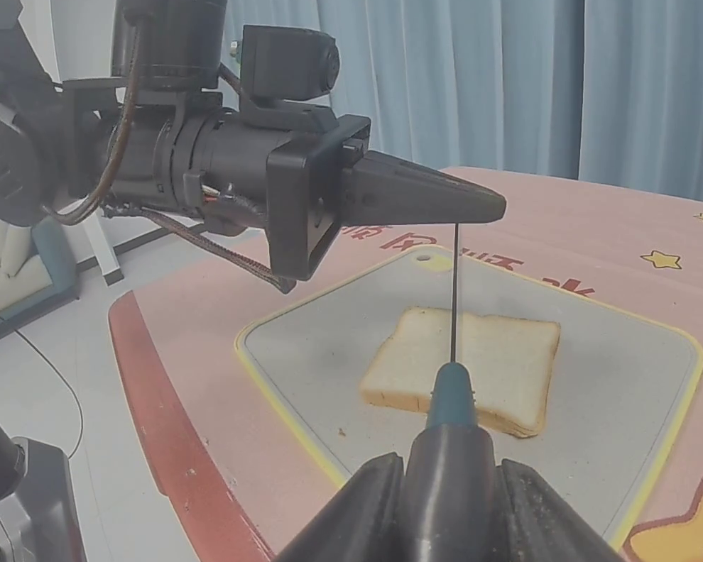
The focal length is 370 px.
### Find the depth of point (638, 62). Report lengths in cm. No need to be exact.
64 cm

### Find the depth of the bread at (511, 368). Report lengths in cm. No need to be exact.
17 cm

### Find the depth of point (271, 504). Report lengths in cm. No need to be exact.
15 cm

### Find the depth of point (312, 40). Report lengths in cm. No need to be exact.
13 cm

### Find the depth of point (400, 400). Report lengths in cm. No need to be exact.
18 cm

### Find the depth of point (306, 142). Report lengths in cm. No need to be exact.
14 cm

